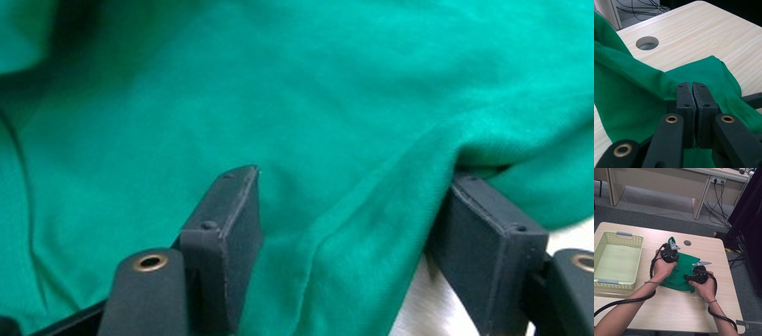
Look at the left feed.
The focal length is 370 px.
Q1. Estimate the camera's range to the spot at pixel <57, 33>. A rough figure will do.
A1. Roughly 145 mm

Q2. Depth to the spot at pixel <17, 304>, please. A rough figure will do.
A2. Roughly 97 mm

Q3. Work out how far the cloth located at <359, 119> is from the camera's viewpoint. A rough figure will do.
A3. Roughly 113 mm

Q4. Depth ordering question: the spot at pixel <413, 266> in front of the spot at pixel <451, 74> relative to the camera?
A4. Yes

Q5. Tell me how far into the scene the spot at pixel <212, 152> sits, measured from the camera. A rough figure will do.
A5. Roughly 115 mm

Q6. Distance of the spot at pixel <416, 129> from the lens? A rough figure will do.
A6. Roughly 107 mm

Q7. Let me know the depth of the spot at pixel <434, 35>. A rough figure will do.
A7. Roughly 123 mm

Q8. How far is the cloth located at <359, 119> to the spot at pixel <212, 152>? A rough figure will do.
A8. Roughly 46 mm

